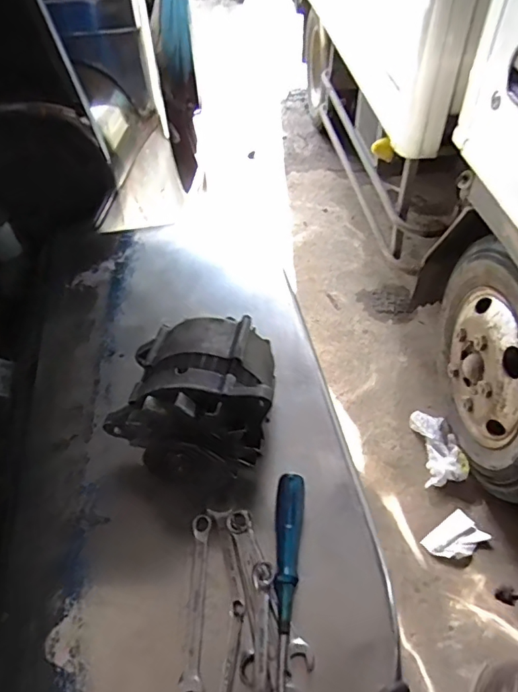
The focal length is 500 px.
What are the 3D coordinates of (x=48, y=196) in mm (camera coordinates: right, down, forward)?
(-339, -242, 814)

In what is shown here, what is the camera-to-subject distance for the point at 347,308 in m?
2.082

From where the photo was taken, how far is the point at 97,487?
1.716ft

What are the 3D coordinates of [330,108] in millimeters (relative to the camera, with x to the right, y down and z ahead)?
(351, -1154, 2419)

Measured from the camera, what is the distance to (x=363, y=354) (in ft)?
6.220

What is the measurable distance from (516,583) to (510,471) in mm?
331

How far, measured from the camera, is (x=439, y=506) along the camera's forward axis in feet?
4.726

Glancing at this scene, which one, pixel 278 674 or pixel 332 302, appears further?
pixel 332 302

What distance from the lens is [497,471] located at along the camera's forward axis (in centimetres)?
128.1

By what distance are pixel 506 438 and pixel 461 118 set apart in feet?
2.728

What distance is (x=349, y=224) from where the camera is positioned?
2.529 metres

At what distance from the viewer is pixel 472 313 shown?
4.393 ft

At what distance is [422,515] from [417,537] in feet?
0.218

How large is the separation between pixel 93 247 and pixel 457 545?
122.7 cm

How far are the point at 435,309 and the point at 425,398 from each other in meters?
0.415

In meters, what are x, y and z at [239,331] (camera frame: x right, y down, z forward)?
(-0.019, -0.014, 0.495)

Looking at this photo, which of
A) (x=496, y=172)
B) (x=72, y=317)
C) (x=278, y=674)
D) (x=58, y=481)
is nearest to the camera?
(x=278, y=674)

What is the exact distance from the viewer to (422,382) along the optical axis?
69.02 inches

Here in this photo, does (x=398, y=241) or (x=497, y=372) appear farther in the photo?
(x=398, y=241)

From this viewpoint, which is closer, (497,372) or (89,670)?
(89,670)

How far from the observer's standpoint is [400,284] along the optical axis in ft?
7.163

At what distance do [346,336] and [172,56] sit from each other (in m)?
1.156

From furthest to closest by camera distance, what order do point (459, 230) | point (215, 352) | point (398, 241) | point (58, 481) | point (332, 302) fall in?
point (332, 302) > point (398, 241) > point (459, 230) > point (58, 481) > point (215, 352)
